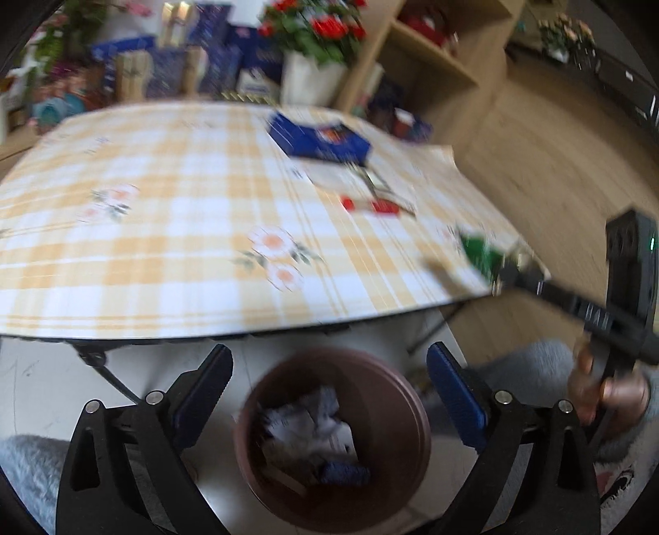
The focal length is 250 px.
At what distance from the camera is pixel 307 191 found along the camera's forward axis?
0.951ft

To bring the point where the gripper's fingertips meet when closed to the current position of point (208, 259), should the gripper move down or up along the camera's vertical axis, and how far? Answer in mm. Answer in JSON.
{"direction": "up", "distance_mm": 46}

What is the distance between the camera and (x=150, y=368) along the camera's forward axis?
0.494 m

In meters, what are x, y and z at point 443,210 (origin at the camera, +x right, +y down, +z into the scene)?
(0.211, -0.116, 0.418)

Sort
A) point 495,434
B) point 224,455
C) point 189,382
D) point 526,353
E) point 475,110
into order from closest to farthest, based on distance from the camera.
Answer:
point 495,434 → point 189,382 → point 526,353 → point 224,455 → point 475,110

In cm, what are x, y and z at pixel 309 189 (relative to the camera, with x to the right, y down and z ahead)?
(-2.2, -10.3, 29.6)

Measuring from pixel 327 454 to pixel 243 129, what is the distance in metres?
0.594

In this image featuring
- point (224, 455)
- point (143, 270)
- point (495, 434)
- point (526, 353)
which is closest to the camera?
point (495, 434)

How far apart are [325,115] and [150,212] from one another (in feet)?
1.850

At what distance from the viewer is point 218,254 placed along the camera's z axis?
186 mm

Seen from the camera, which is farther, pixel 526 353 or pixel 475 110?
pixel 475 110

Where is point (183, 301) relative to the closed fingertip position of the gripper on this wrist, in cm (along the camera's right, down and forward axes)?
(-9.6, -1.6, 1.9)

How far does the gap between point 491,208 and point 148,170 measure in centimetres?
80.2

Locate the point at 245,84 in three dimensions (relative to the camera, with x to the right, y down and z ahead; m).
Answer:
(-0.277, -0.633, 0.644)

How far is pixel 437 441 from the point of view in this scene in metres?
0.616

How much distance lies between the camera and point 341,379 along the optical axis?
1.265 feet

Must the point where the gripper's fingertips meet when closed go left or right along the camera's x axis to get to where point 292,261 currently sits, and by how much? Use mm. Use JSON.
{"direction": "left", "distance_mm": 29}

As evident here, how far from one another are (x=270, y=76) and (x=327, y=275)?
0.820 m

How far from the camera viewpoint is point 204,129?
332mm

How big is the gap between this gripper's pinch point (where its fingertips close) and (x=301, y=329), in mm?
48

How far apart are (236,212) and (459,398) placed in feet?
0.742

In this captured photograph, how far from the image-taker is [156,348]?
0.534 meters

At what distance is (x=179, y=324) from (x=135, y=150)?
282mm

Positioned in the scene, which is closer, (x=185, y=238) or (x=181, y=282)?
(x=181, y=282)

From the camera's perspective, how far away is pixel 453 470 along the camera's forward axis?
1.813 feet

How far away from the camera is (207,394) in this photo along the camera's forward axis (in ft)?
0.264

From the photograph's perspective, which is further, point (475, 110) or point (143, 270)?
point (475, 110)
